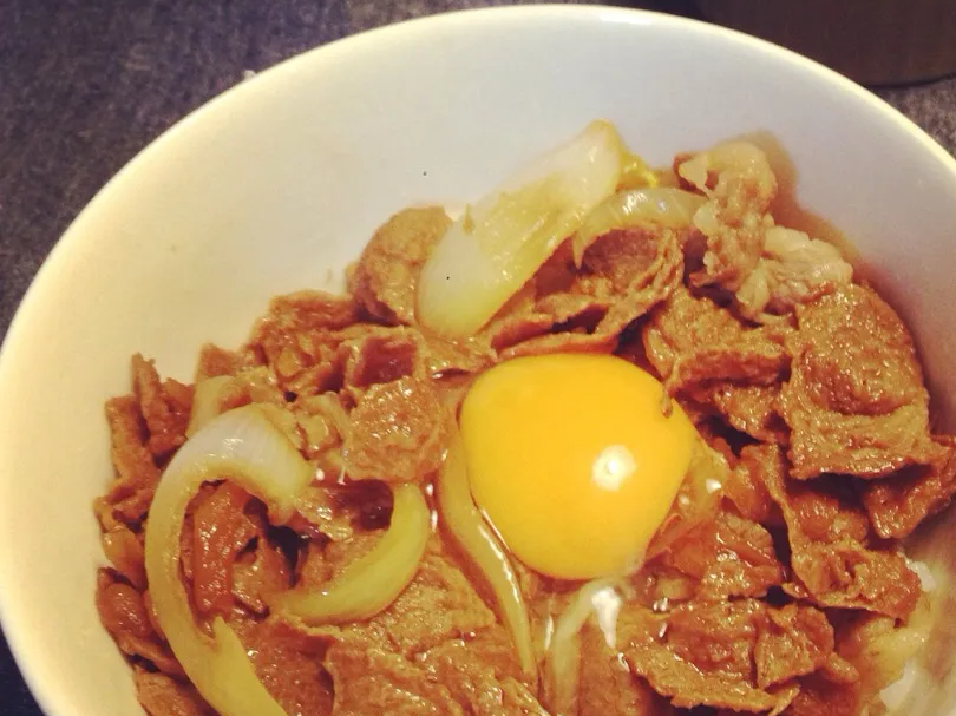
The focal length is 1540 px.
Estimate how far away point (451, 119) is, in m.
0.287
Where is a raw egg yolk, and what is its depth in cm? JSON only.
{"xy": [574, 460], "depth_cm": 26.3}
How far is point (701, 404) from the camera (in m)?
0.270
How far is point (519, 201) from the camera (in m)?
0.279
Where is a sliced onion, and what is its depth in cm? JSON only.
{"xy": [176, 618], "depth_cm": 24.0}
